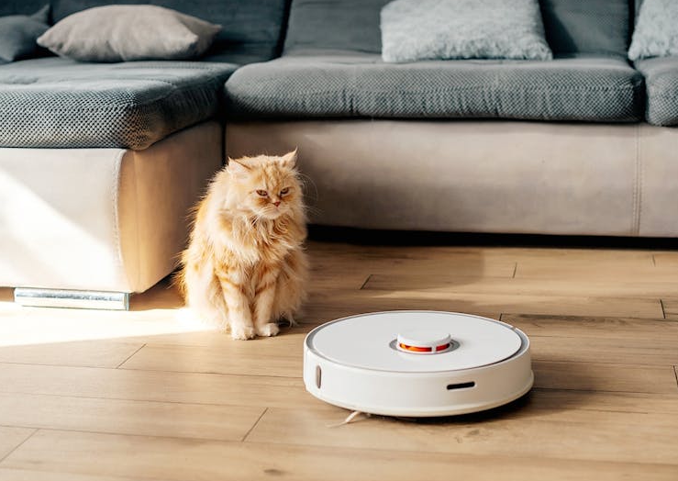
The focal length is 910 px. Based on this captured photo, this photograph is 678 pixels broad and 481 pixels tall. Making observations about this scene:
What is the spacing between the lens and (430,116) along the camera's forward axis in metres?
2.54

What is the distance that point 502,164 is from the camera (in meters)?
2.54

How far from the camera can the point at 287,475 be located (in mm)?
1309

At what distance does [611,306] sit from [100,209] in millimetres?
1198

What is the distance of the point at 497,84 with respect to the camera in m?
2.47

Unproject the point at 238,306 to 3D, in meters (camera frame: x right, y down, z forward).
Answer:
(-0.22, 0.14, 1.94)

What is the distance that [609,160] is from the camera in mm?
2495

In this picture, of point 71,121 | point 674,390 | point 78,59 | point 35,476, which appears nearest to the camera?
point 35,476

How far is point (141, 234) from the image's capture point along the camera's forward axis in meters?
2.13

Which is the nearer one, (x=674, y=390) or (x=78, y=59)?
(x=674, y=390)

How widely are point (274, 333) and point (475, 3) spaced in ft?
4.84

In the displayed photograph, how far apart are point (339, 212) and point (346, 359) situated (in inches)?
47.6

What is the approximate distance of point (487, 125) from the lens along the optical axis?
8.36 ft

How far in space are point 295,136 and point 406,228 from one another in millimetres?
422

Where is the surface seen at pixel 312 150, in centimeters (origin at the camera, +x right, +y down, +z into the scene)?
(-8, -26, 265)

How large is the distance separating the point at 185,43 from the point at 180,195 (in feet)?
2.40

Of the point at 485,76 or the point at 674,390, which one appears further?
the point at 485,76

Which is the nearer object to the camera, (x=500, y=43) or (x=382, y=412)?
(x=382, y=412)

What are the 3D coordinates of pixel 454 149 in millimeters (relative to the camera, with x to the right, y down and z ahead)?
(326, -258, 2562)

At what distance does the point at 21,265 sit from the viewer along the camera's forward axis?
2.15m

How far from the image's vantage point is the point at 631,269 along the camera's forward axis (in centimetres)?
242

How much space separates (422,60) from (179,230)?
0.96 m

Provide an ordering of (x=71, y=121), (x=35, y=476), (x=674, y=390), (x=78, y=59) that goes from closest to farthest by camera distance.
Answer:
(x=35, y=476) < (x=674, y=390) < (x=71, y=121) < (x=78, y=59)
